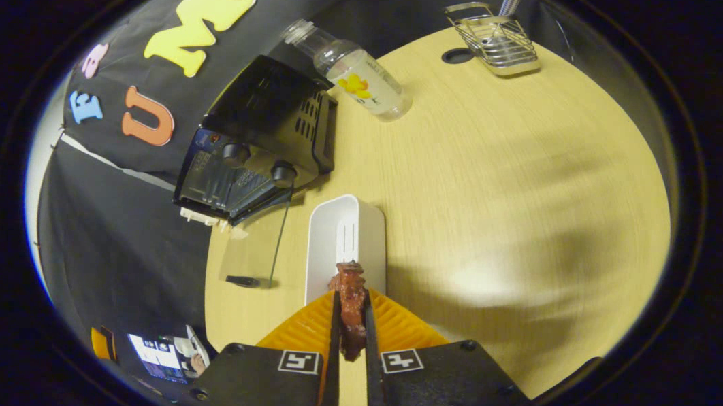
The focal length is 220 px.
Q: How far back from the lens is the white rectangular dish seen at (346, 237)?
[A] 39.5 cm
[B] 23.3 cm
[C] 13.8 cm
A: B
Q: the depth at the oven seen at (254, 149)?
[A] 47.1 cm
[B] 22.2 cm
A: B
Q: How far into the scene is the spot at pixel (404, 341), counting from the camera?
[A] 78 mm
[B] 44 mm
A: A
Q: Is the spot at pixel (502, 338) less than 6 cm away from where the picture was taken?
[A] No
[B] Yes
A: A
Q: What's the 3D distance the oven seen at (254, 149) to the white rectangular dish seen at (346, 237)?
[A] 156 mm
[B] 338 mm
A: A
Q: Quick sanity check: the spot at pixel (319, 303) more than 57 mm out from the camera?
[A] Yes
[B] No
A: A
